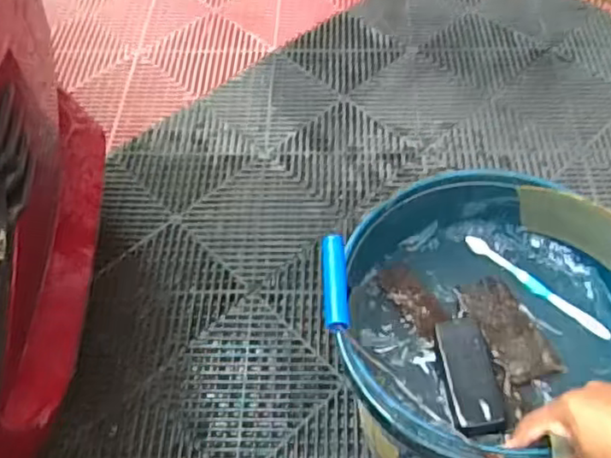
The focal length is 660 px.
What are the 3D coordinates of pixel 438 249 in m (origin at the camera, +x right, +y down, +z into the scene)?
(0.157, 0.023, 0.765)

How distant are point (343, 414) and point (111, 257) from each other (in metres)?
0.450

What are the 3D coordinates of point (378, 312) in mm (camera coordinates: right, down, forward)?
(79, 88, 705)

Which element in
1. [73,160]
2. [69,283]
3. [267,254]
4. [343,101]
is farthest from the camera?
[343,101]

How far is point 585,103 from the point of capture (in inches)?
49.45

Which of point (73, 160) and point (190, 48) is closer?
point (73, 160)

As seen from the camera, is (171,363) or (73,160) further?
(171,363)

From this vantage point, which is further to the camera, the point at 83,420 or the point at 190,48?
the point at 190,48

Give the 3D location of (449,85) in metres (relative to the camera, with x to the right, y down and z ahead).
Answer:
(0.293, -0.292, 1.299)

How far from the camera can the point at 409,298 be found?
0.718 metres

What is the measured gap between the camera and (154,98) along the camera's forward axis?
130.0cm

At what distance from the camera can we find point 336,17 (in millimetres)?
1443

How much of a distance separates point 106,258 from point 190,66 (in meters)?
0.481

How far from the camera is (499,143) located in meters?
1.198

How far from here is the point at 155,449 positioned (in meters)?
0.893

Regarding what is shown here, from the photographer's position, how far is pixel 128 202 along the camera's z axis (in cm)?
113.9

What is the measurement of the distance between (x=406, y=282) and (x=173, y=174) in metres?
0.586

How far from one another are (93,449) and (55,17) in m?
0.979

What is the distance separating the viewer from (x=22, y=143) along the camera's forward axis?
59.8cm

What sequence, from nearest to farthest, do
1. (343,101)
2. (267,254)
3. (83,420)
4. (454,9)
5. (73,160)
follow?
1. (73,160)
2. (83,420)
3. (267,254)
4. (343,101)
5. (454,9)

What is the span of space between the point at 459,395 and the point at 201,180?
0.683m

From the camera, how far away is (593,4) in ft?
4.830

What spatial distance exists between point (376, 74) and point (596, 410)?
0.948 m
